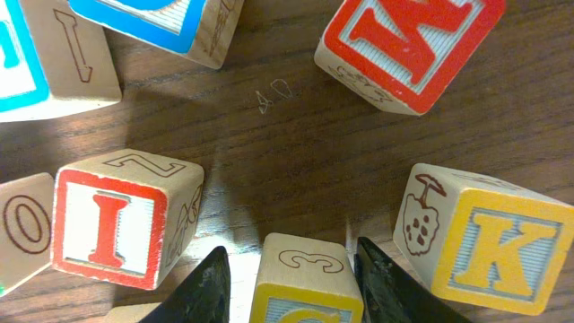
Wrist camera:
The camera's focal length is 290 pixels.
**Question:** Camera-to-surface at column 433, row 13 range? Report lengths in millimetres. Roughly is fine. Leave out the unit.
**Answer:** 63

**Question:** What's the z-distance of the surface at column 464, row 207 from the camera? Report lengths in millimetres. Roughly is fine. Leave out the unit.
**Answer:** 71

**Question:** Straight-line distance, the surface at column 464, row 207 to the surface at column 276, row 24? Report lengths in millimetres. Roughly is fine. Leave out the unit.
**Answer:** 75

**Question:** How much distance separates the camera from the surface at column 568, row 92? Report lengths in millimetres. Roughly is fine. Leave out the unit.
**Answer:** 94

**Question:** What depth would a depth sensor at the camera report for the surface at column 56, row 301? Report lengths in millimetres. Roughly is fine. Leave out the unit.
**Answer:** 115

